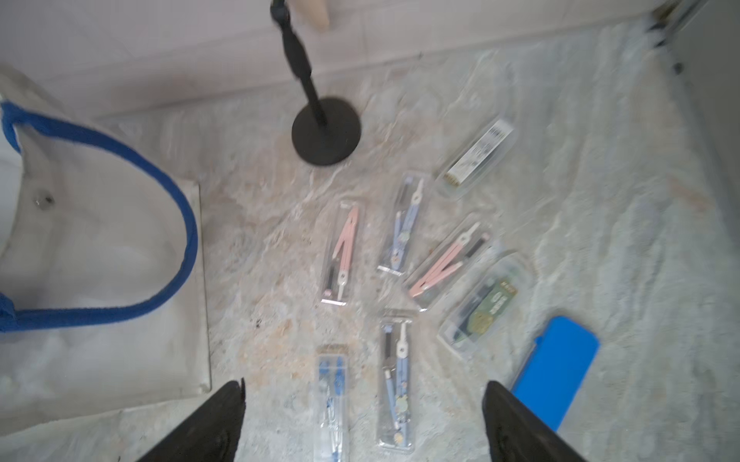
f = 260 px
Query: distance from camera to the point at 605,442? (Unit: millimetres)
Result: The depth is 275 mm.
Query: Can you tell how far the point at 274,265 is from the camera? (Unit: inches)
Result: 15 in.
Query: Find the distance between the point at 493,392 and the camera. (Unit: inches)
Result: Close to 3 in.
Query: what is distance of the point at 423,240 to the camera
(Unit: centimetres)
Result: Around 36 cm.
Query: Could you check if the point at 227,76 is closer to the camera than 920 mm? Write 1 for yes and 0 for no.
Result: 1
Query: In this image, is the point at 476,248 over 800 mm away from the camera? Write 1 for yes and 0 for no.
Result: 0
